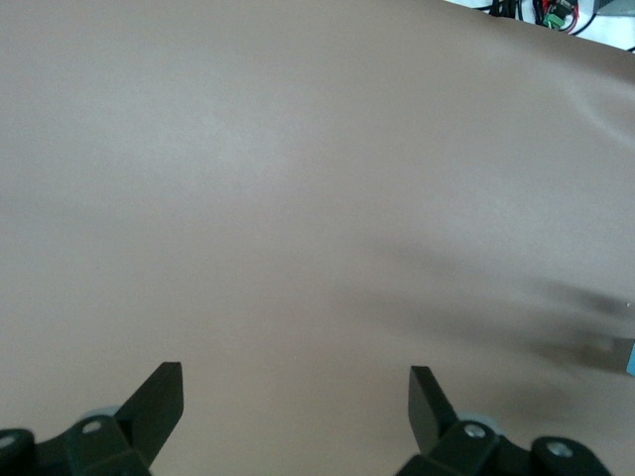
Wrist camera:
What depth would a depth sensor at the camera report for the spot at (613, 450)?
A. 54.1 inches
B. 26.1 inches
B.
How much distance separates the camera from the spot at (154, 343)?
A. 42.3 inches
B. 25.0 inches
B.
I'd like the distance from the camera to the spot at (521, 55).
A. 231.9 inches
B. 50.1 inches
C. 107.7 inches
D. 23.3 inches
D.
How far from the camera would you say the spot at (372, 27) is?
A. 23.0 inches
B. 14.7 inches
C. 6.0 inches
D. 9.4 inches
A.
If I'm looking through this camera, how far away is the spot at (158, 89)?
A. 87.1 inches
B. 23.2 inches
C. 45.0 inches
B.
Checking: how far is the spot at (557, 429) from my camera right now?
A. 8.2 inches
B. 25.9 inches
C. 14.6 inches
B.
